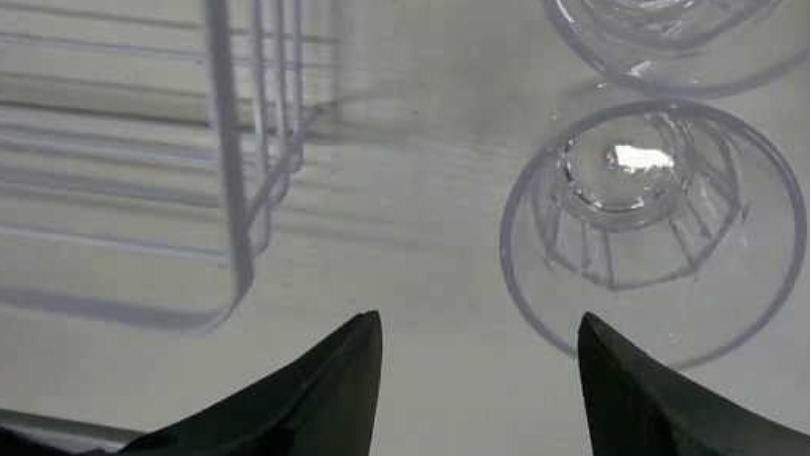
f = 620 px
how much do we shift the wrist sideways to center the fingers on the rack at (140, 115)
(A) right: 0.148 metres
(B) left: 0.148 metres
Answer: (B)
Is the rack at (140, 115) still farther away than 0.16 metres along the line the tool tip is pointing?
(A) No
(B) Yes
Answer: (A)
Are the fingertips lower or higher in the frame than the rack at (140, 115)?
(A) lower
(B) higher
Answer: (A)
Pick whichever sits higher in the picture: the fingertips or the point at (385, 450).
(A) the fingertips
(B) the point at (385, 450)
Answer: (A)
